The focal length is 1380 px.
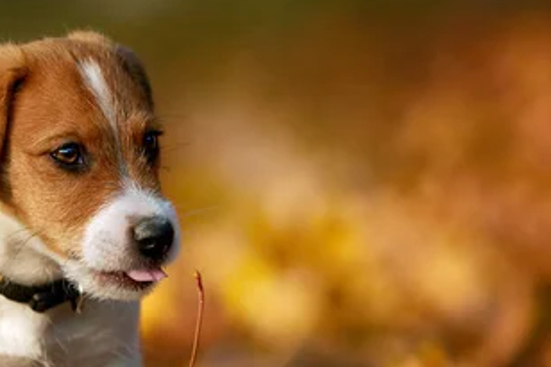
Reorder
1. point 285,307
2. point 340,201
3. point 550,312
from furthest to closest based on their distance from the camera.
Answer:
point 340,201 → point 285,307 → point 550,312

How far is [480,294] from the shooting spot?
607 centimetres

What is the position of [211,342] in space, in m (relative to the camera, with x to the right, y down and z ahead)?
(-0.30, 0.75, 6.43)

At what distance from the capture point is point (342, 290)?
254 inches

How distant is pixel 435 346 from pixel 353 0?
7513 millimetres

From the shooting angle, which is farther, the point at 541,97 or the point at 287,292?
the point at 541,97

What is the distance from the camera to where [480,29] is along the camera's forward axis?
33.6 feet

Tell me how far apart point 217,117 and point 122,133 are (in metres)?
7.63

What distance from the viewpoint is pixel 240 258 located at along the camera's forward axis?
6679mm

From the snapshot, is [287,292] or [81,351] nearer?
[81,351]

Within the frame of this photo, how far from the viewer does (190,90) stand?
1158cm

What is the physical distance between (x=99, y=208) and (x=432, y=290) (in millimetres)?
3617

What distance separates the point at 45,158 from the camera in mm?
2969

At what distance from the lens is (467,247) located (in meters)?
6.60

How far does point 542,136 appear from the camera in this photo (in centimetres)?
801

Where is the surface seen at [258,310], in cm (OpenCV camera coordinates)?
(-8, 59, 634)

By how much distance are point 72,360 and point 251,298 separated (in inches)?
132

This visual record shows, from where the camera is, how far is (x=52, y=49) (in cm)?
308

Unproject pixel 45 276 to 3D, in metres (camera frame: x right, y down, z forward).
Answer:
(-0.51, 0.21, 3.05)

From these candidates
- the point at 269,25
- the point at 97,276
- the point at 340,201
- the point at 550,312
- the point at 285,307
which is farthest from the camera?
the point at 269,25

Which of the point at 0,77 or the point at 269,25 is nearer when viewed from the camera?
the point at 0,77

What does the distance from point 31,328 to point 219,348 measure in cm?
332

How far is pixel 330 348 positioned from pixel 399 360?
69 cm
